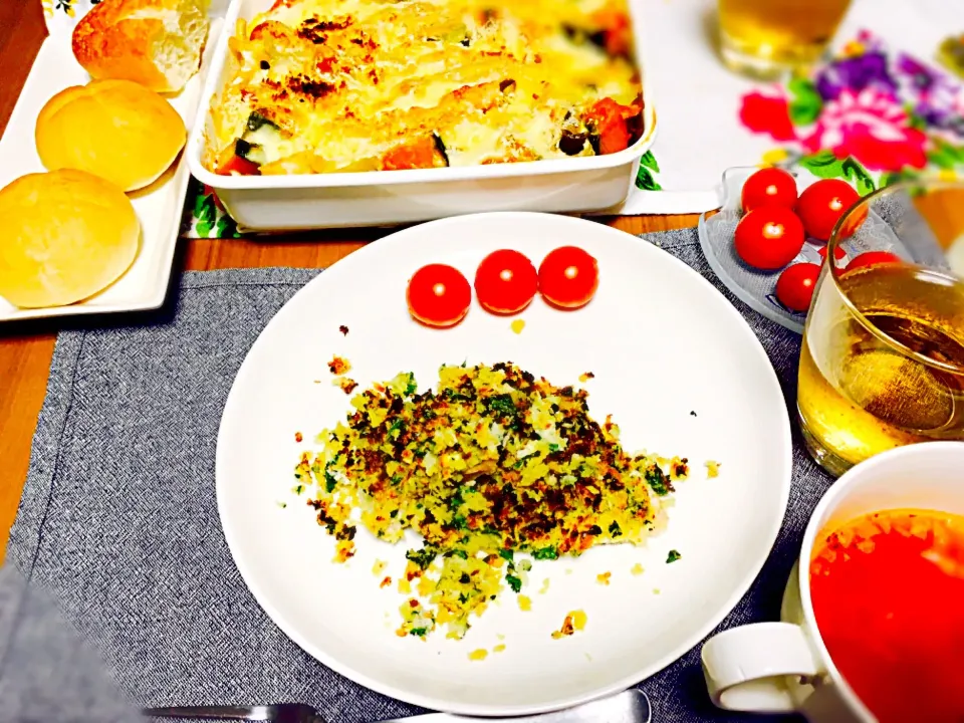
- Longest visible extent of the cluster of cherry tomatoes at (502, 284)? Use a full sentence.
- The real-world length of the cluster of cherry tomatoes at (502, 284) comes to approximately 9 centimeters.
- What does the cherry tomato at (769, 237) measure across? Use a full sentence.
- A gripper closing on the cherry tomato at (769, 237) needs an opening of about 3 centimeters.
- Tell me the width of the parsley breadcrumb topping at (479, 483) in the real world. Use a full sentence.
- The real width of the parsley breadcrumb topping at (479, 483) is roughly 11 centimeters.
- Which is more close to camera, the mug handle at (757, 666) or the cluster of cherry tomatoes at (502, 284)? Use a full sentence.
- The nearer to the camera, of the mug handle at (757, 666) and the cluster of cherry tomatoes at (502, 284), is the mug handle.
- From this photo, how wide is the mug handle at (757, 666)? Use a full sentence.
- In reality, the mug handle at (757, 666) is 4 centimeters wide.
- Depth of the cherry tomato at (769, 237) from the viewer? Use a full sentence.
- From the viewpoint of this photo, the cherry tomato at (769, 237) is 53 centimeters away.
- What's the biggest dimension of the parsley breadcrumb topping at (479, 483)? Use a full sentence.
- The object referred to as the parsley breadcrumb topping at (479, 483) is roughly 16 centimeters long.
